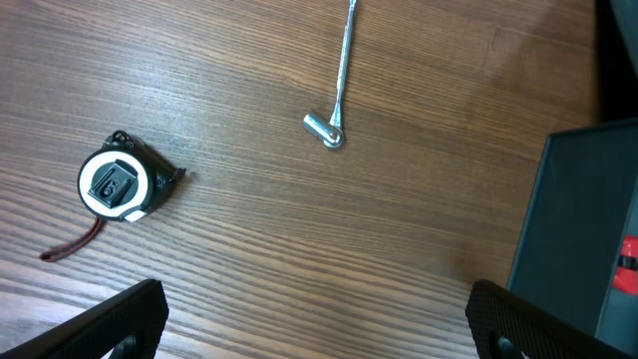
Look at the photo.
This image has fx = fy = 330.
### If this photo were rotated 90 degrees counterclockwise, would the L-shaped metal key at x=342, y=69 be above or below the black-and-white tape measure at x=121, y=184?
Above

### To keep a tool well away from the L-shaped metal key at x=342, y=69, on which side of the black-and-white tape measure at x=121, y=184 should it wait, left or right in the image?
Left

